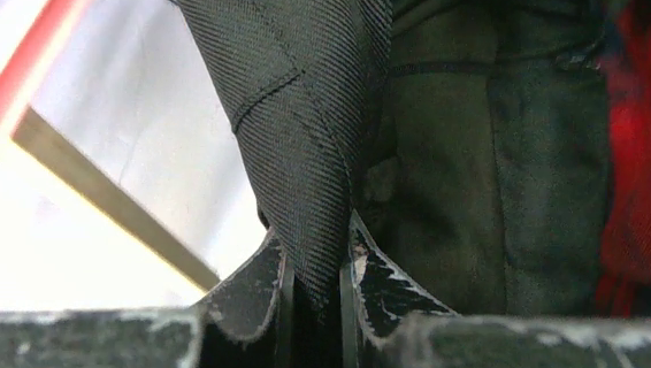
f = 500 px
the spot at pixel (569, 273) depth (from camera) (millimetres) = 216
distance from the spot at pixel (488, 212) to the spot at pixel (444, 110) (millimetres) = 48
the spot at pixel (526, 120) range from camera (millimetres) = 220
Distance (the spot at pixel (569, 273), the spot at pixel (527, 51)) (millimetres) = 100
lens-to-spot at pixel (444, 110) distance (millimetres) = 222
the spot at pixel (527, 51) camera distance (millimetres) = 221
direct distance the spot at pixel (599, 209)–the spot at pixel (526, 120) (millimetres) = 50
